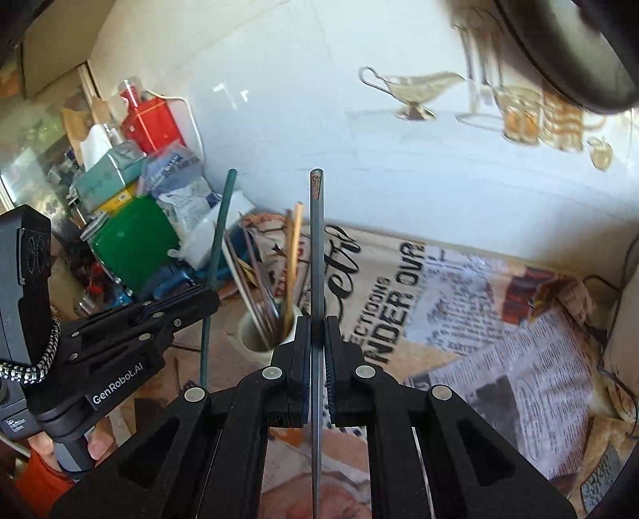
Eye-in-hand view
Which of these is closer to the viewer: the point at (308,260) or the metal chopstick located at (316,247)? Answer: metal chopstick located at (316,247)
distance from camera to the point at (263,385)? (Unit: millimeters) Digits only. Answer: 72
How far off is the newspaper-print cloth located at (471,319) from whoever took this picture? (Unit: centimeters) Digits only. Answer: 31.4
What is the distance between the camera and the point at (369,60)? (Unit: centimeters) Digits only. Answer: 22.6
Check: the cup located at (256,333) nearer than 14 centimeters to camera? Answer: Nope
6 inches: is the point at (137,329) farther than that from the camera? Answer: Nope
